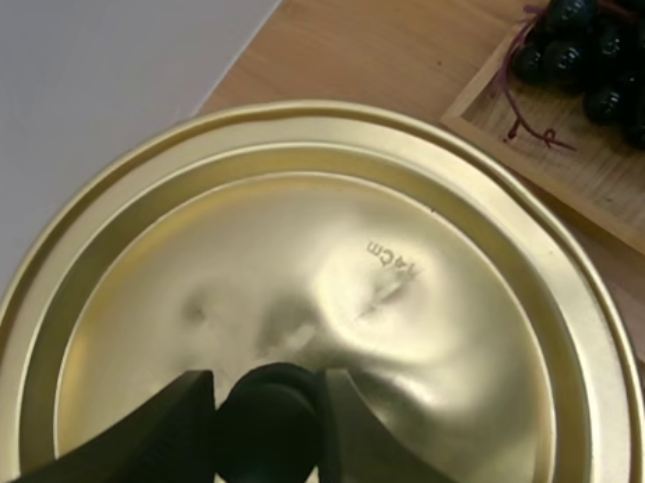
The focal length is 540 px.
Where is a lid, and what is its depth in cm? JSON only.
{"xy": [316, 235], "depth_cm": 14.4}
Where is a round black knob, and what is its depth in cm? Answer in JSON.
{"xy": [268, 447], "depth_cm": 11.7}
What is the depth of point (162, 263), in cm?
15.0
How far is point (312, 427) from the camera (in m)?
0.116
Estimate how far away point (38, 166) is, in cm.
29.5
